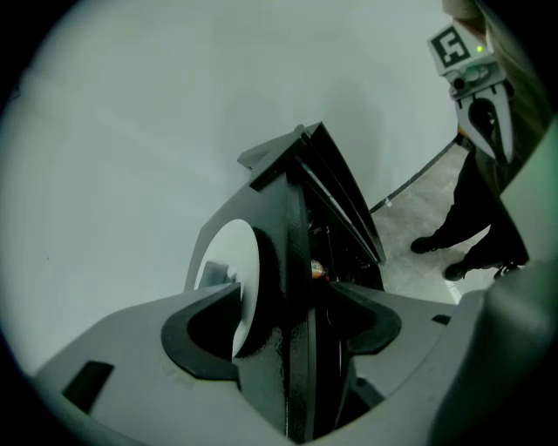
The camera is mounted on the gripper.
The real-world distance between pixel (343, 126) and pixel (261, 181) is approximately 515 millimeters.
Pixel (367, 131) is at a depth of 466 millimeters.
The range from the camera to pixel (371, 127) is 451 millimeters.
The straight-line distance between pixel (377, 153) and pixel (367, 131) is 160 millimeters.
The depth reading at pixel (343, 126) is 439 millimeters.
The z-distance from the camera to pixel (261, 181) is 170 millimeters.
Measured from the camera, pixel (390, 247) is 840 millimeters away.
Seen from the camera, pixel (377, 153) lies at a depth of 564 millimeters.
